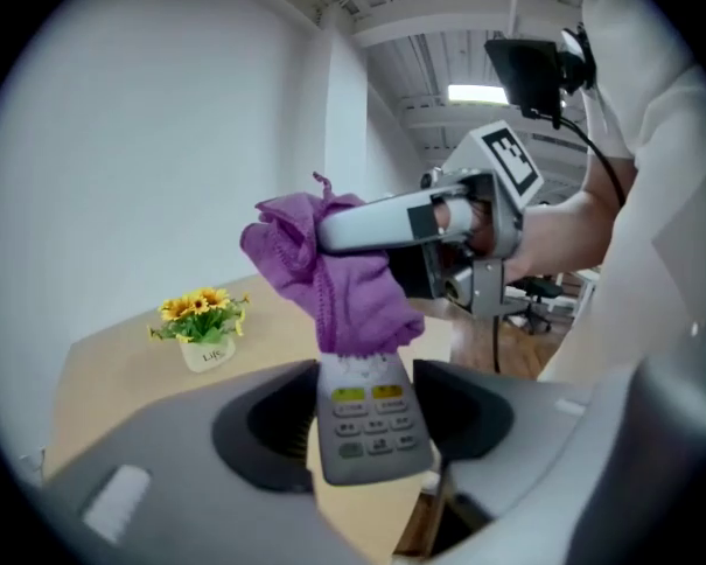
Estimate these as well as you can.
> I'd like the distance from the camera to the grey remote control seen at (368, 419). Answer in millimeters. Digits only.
66
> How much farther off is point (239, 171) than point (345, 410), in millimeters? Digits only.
597
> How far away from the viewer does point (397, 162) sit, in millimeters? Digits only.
2314
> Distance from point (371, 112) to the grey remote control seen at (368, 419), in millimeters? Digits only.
2519
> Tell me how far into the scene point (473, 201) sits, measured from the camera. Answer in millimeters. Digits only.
116
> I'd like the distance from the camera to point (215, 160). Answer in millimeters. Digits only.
555
